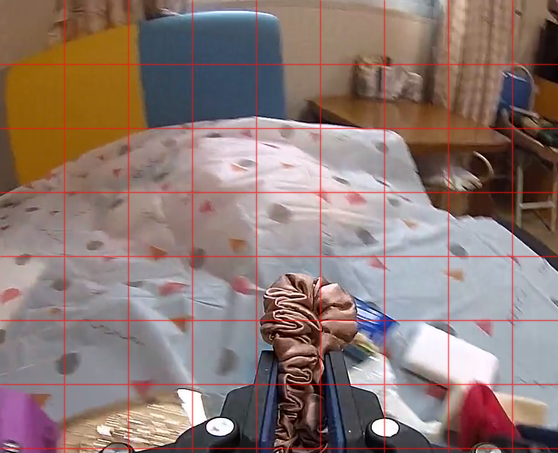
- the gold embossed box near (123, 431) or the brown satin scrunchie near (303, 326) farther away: the gold embossed box
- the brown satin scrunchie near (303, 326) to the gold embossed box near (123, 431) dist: 6 in
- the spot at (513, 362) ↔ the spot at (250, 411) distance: 14 in
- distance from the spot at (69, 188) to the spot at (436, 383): 32 in
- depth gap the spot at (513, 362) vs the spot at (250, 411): 9 in
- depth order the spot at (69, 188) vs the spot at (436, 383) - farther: the spot at (69, 188)
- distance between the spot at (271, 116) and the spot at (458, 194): 23 in
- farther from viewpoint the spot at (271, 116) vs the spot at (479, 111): the spot at (479, 111)
